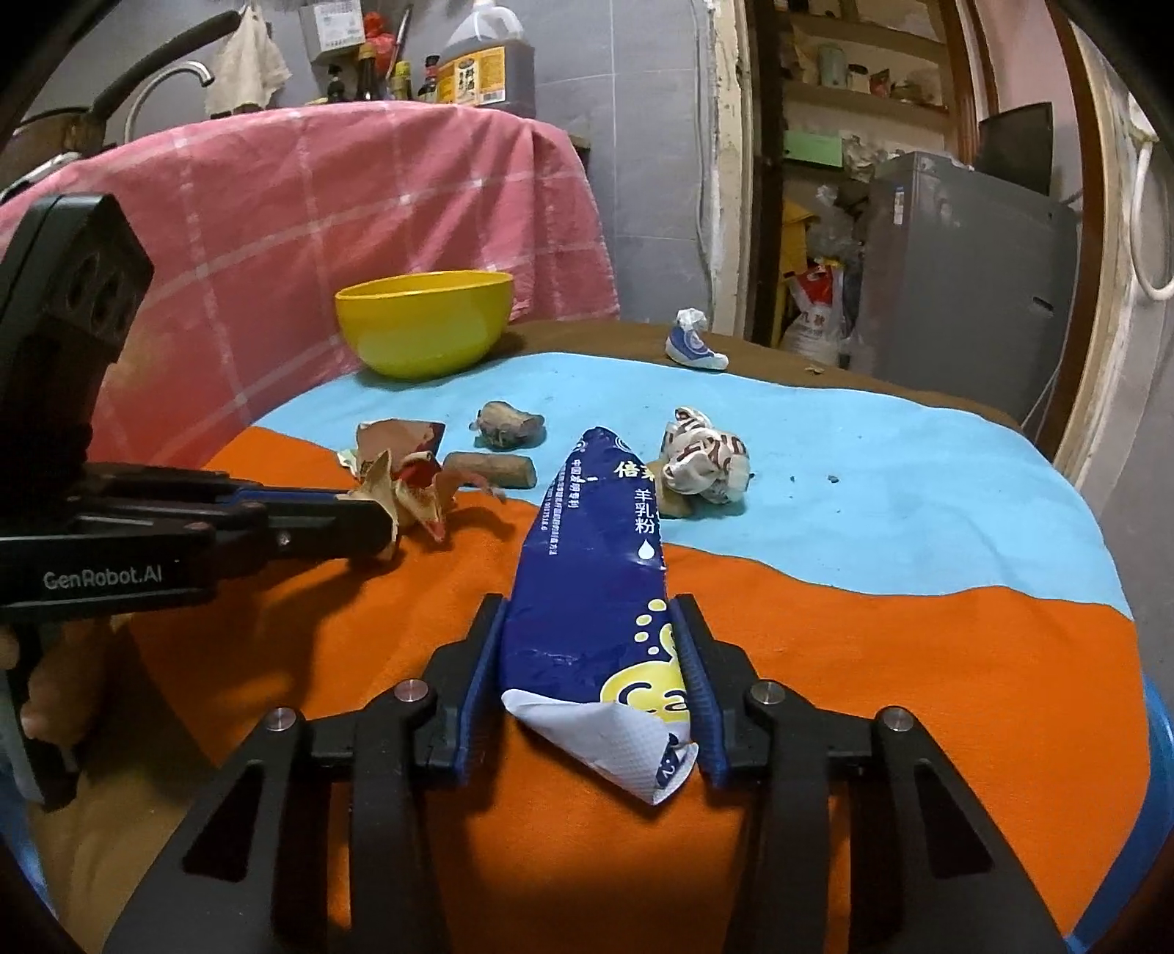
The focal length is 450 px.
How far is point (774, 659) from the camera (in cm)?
10.5
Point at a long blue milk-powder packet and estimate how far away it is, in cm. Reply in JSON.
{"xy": [588, 529], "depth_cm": 14.2}
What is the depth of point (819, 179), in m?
1.153
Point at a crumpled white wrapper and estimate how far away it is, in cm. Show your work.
Pixel: (705, 463)
Edge pixels: (694, 496), (716, 428)
Span in the image = sqrt((716 - 694)^2 + (496 - 428)^2) = 71 px
Real span ≈ 2.8 cm
Depth = focal length * real span / span in the image = 450 * 2.8 / 71 = 17.7 cm
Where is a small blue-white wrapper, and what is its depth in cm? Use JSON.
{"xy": [694, 342], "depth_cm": 25.3}
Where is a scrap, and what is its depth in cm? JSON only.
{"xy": [419, 492], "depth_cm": 14.2}
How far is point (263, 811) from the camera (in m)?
0.041
